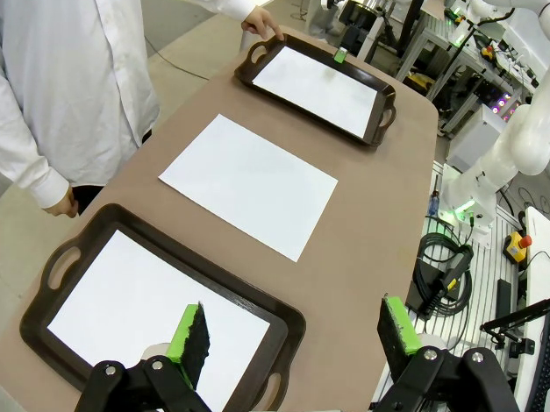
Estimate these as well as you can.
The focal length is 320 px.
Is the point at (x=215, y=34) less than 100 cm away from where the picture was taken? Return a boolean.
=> false
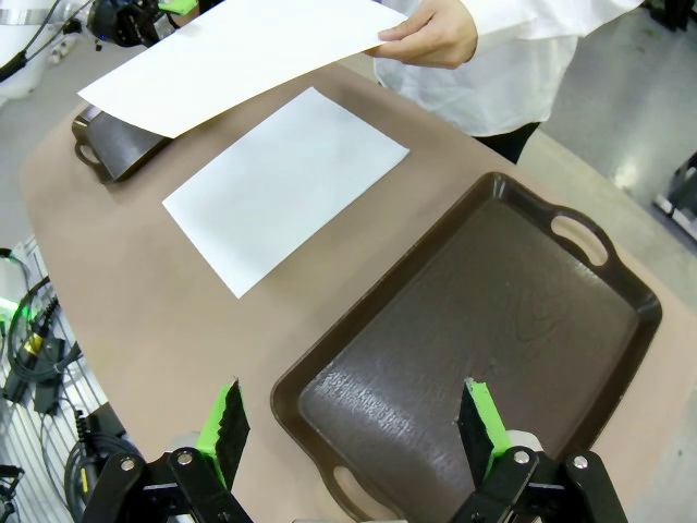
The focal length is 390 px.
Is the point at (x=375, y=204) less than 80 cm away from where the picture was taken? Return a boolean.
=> true
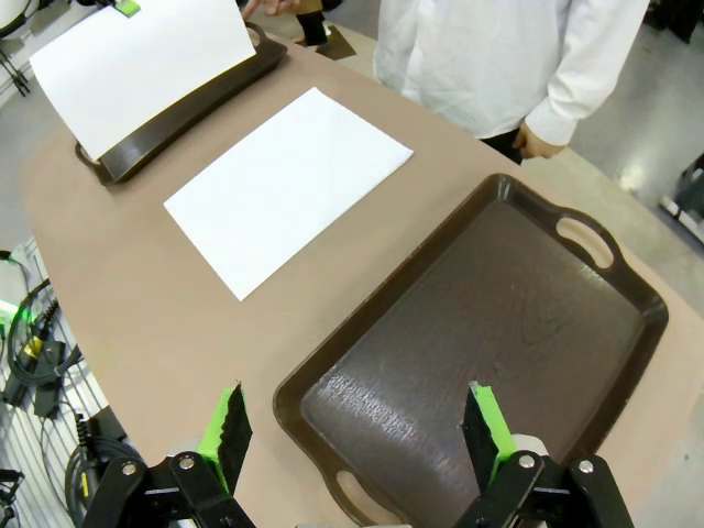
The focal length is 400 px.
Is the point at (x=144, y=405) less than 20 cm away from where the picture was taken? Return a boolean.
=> false
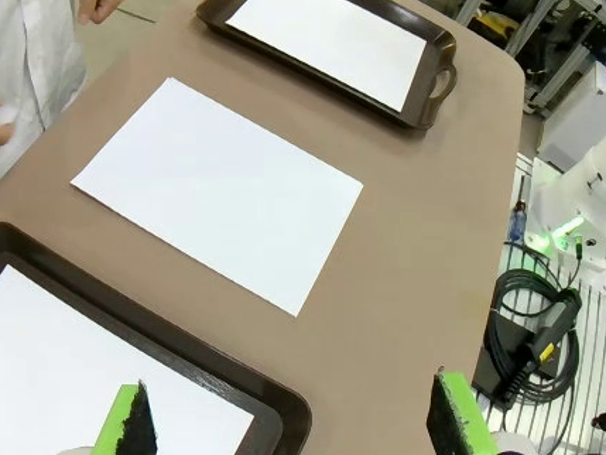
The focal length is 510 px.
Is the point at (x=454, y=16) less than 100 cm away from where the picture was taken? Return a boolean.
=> false
